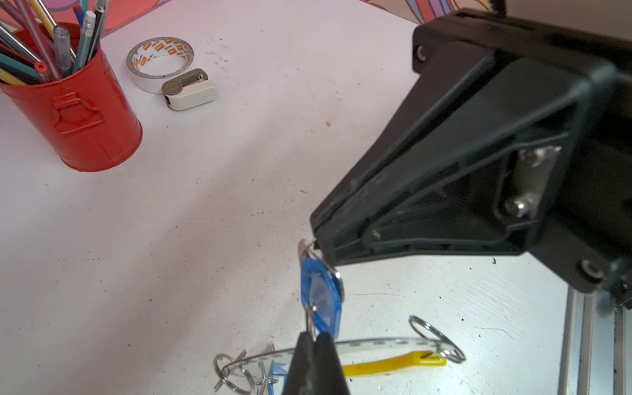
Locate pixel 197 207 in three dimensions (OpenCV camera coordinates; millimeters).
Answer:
(-132, 10, 342)

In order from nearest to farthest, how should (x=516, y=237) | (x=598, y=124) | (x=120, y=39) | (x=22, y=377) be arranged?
1. (x=598, y=124)
2. (x=516, y=237)
3. (x=22, y=377)
4. (x=120, y=39)

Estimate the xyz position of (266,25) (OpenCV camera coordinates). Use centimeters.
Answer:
(-8.8, -28.4, 52.7)

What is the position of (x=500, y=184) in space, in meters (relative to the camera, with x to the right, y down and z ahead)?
(0.062, -0.004, 0.104)

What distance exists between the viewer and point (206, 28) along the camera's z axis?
0.509 meters

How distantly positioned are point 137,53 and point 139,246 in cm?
27.7

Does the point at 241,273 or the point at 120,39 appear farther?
the point at 120,39

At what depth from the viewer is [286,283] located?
1.018 feet

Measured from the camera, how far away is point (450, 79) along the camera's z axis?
0.323 feet

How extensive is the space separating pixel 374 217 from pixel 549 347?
12.55 inches

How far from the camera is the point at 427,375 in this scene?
283 mm

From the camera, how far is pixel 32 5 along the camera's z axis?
27.8 cm

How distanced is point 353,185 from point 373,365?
0.238 meters

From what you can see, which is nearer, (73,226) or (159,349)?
(159,349)

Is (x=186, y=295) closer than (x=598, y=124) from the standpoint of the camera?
No

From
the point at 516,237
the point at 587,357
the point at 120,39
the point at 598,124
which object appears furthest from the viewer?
the point at 120,39

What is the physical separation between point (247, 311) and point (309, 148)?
0.198 m

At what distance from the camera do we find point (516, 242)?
4.67 inches

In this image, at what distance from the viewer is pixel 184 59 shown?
0.461 metres

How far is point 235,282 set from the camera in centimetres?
30.6

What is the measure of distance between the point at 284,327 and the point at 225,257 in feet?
0.290

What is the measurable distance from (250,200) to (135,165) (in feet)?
0.475

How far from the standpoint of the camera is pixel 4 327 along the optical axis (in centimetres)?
27.0
